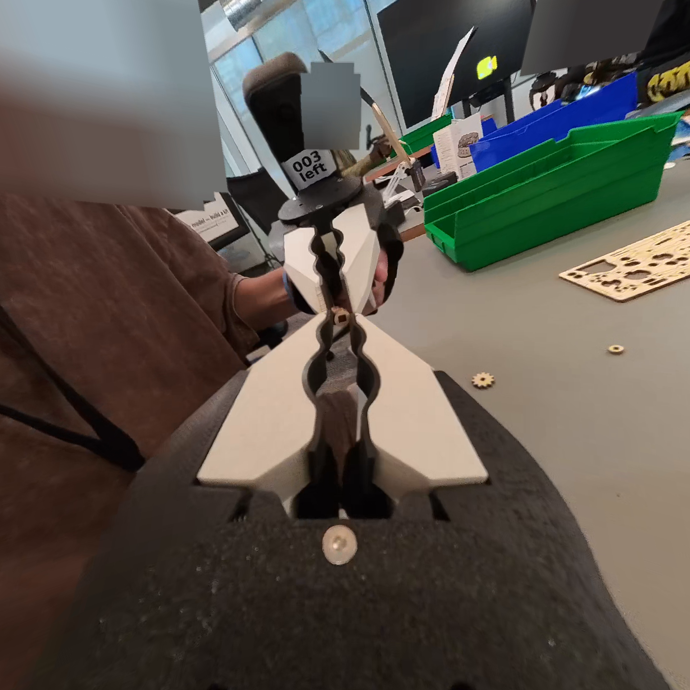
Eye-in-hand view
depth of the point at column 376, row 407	8.2 centimeters
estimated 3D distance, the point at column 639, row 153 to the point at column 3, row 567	68.5 centimeters
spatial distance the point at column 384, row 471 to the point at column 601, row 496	19.0 centimeters
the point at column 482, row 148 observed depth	77.8 centimeters
